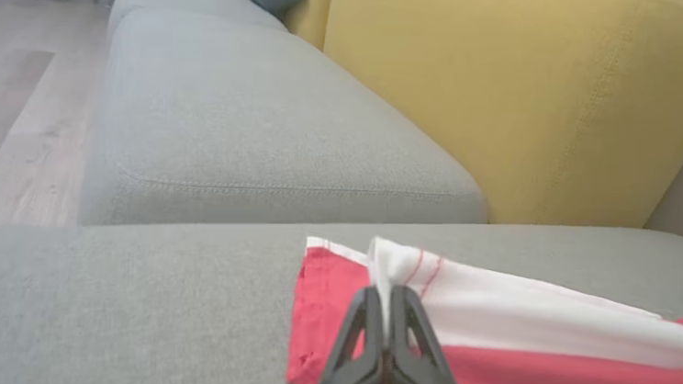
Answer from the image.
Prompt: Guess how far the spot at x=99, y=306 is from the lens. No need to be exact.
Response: Relative to the camera, the spot at x=99, y=306 sits at a depth of 273 millimetres.

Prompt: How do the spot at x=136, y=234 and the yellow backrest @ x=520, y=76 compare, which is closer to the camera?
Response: Looking at the spot at x=136, y=234 and the yellow backrest @ x=520, y=76, what sits nearer the lens is the spot at x=136, y=234.

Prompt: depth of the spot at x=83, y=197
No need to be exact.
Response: The estimated depth of the spot at x=83, y=197 from the camera is 571 millimetres.

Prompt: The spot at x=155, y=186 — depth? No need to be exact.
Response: In camera coordinates, the spot at x=155, y=186 has a depth of 523 millimetres.

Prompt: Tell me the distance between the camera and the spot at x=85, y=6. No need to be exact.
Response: The picture puts the spot at x=85, y=6 at a depth of 3075 millimetres.

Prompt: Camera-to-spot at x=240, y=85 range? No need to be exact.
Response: The distance between the lens and the spot at x=240, y=85 is 796 millimetres.

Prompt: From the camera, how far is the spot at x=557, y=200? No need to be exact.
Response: The spot at x=557, y=200 has a depth from the camera of 680 millimetres.

